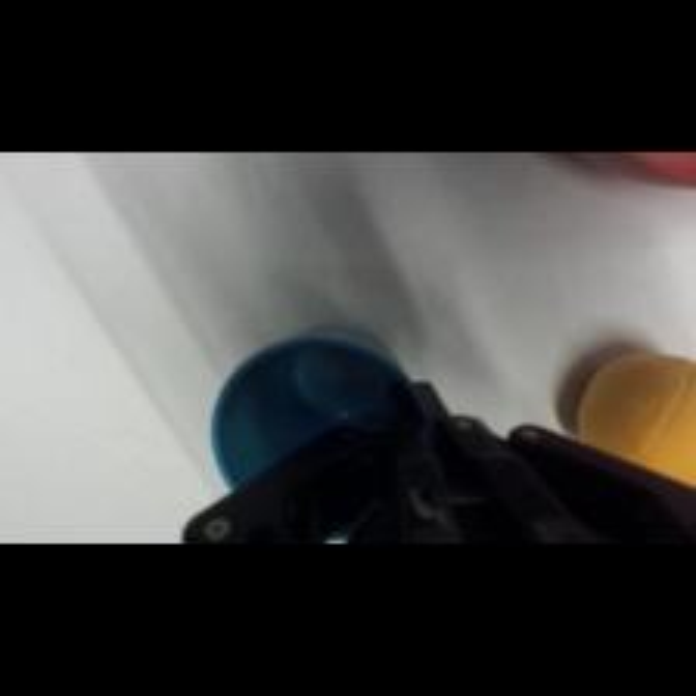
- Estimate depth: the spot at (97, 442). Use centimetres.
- 23 centimetres or so.
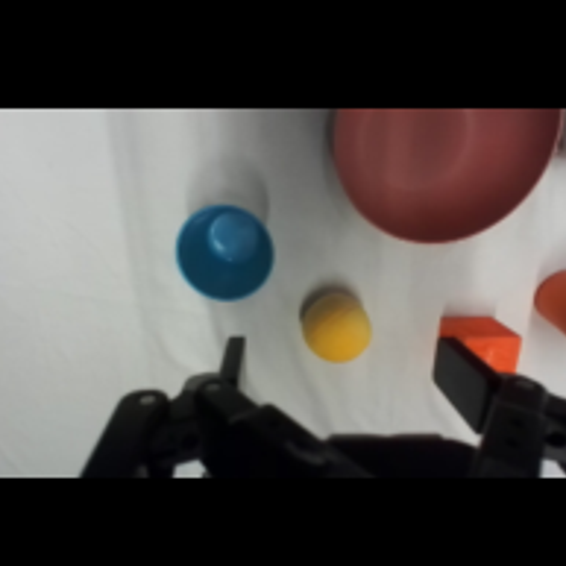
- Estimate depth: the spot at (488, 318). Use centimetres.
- 38 centimetres or so.
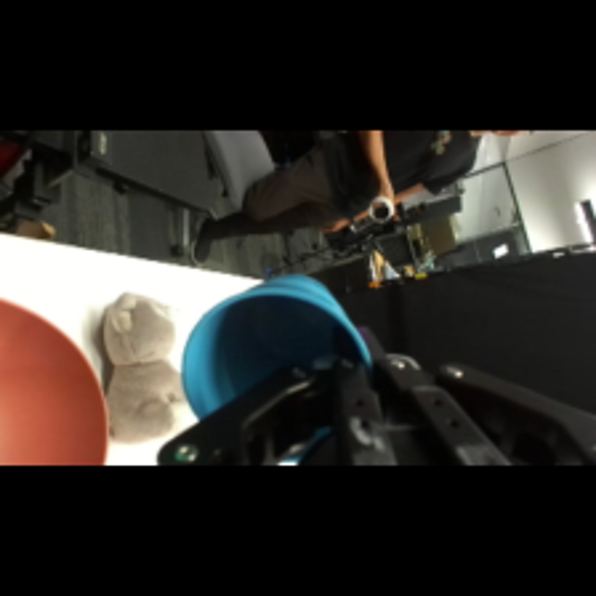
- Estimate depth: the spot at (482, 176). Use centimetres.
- 375 centimetres or so.
